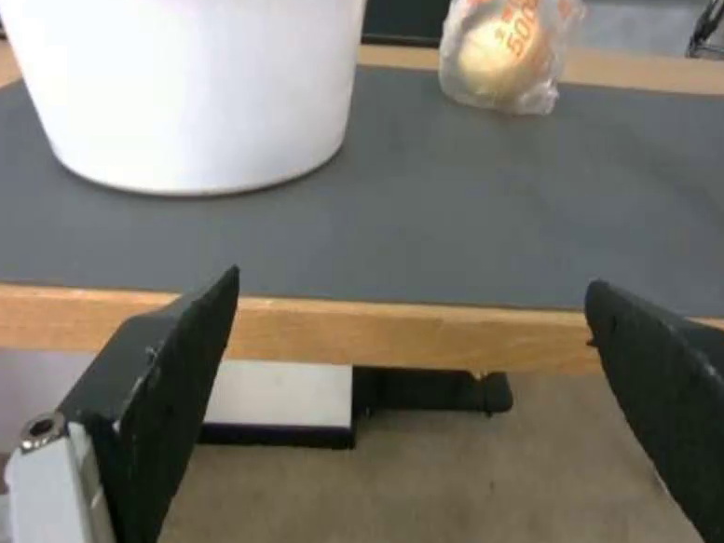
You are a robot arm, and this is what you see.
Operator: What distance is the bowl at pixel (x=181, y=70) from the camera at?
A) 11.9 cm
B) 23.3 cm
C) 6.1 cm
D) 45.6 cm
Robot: B)
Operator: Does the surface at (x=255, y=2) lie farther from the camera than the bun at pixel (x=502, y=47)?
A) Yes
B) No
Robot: B)
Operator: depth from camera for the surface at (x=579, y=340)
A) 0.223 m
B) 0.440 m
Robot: A)
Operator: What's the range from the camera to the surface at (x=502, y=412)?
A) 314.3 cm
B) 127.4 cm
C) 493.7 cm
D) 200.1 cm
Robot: B)
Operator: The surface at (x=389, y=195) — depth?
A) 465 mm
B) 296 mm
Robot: B)
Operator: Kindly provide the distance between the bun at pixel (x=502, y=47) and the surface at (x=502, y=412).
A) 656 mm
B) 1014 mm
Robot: B)
